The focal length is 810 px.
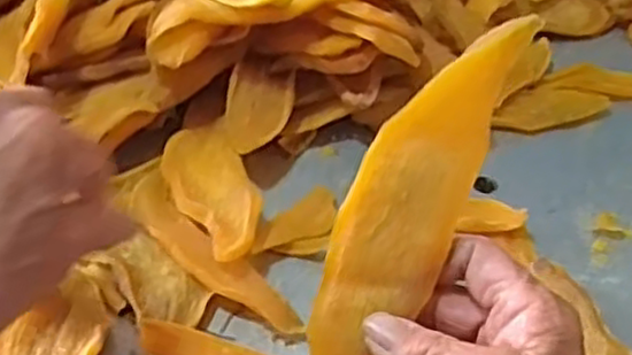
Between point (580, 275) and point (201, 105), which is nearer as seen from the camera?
point (580, 275)

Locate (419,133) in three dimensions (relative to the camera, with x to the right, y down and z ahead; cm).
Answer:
(3.8, -1.6, 29.7)

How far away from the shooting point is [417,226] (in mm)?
297

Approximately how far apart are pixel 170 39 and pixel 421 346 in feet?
0.875

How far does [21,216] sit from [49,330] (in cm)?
11.5

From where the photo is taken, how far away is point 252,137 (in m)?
0.466

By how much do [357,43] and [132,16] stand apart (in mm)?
131

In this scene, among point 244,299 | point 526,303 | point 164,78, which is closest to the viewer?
point 526,303

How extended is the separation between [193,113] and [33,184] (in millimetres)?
234

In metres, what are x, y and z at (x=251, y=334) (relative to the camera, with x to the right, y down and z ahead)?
(-0.031, 0.076, 0.390)

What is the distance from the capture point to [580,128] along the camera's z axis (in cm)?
52.5

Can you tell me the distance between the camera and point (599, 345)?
0.363 metres

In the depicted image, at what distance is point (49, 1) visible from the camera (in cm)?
45.8

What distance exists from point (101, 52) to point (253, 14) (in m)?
0.094

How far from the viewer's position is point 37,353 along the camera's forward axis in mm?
352

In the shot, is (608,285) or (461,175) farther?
(608,285)

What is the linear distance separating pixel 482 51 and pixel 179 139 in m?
0.227

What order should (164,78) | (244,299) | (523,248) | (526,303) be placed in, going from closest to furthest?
(526,303), (244,299), (523,248), (164,78)

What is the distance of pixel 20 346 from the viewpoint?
1.169 ft

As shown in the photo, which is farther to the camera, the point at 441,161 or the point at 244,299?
the point at 244,299

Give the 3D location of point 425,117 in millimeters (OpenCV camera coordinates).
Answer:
(40, -21, 297)

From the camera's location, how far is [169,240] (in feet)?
1.333

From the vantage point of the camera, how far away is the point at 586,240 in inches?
17.58
